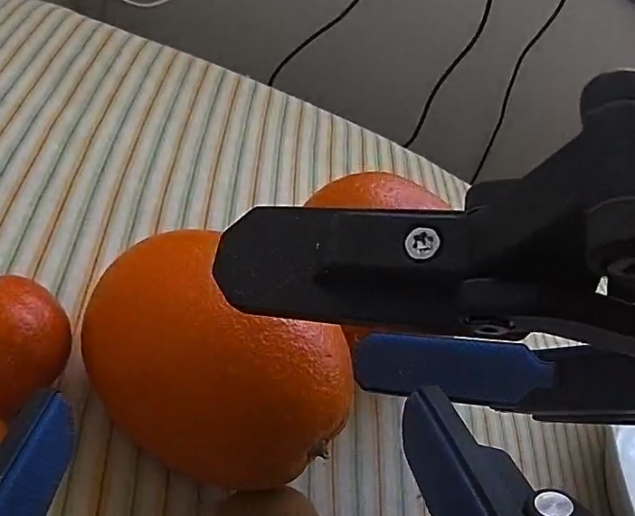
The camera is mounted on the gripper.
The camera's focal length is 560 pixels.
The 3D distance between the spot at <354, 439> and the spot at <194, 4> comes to 0.37m.
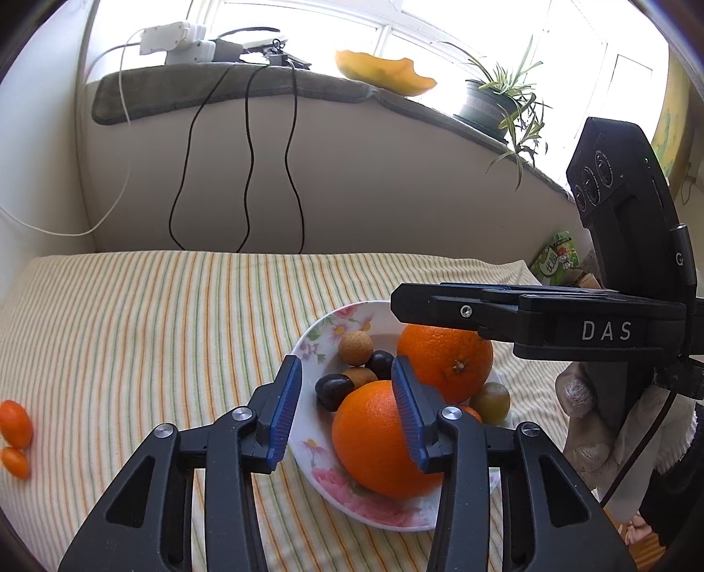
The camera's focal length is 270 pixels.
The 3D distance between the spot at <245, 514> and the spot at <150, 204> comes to 0.43m.
